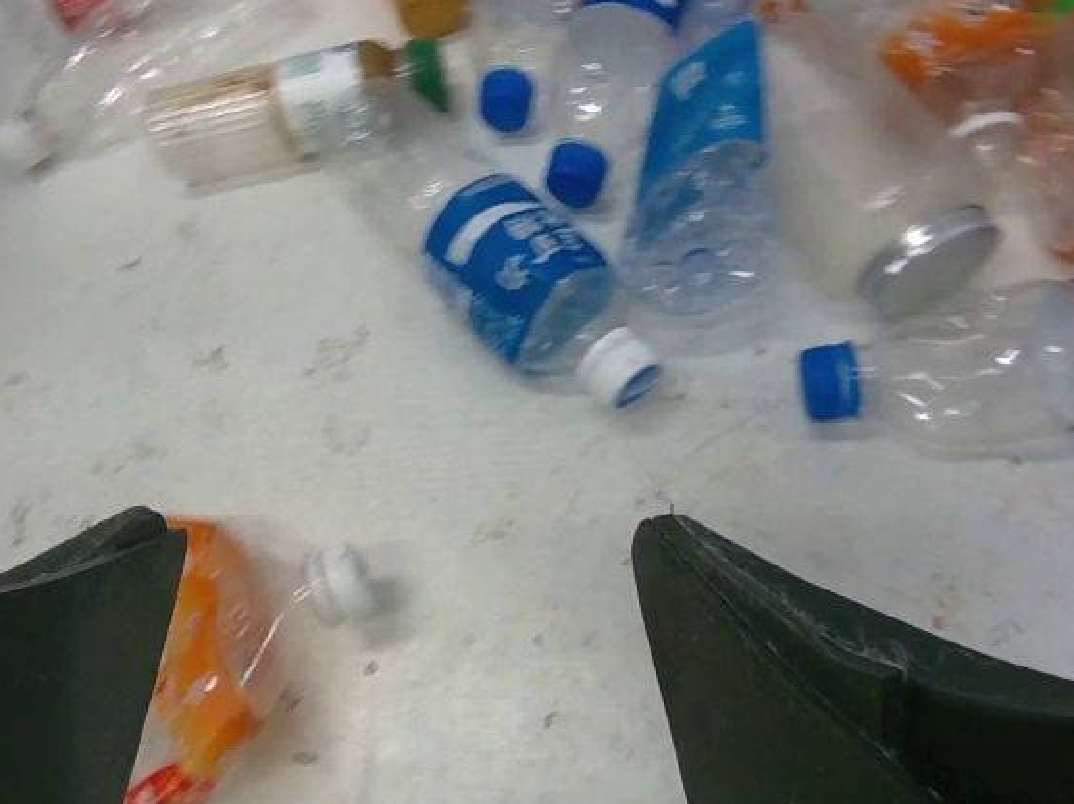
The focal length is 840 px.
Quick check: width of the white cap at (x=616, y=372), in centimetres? approx. 3 cm
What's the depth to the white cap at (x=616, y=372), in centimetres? approx. 34 cm
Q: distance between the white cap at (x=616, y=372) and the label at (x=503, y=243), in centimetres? approx. 7 cm
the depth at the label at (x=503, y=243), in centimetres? approx. 35 cm
